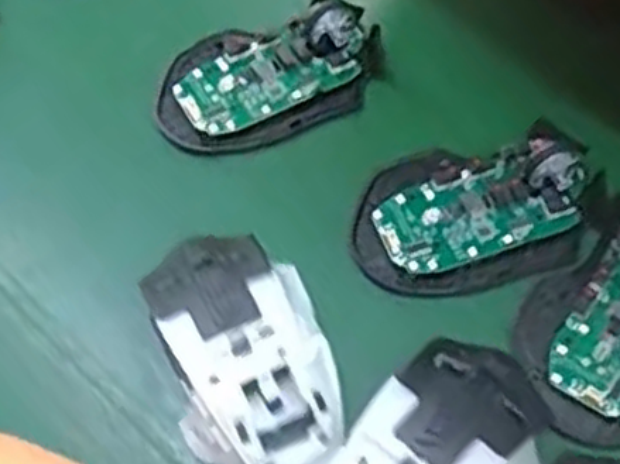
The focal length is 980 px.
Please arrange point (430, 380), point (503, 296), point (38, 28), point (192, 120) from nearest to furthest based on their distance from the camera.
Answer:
point (430, 380), point (503, 296), point (192, 120), point (38, 28)

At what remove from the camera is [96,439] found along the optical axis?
41.1cm

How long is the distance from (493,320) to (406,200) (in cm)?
6.8

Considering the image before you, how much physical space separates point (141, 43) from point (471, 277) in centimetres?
21.1

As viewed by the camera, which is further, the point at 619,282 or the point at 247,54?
the point at 247,54

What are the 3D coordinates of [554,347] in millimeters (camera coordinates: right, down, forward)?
(103, 49, 410)

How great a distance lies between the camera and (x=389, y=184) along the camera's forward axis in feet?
1.505

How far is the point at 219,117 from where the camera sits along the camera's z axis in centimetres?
48.1

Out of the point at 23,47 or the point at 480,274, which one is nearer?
the point at 480,274

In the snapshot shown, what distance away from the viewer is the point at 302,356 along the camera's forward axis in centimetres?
39.1

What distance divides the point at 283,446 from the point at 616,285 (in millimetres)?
160

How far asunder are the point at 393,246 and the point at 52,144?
0.177 meters

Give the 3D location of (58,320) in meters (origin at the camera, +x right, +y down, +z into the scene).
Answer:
(-0.111, 0.039, 0.438)

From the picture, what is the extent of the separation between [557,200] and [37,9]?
0.299 metres

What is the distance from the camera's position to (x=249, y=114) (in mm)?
484

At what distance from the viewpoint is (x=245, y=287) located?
405 mm

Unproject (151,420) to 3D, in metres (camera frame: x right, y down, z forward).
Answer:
(-0.066, 0.079, 0.411)

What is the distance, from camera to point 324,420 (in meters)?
0.392

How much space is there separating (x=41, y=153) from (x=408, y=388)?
0.222m

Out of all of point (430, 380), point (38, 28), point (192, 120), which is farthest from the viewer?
point (38, 28)

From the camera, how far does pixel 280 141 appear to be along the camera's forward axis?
48.0 centimetres

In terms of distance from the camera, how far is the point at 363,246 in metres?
0.446

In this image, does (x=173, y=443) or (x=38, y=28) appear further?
(x=38, y=28)
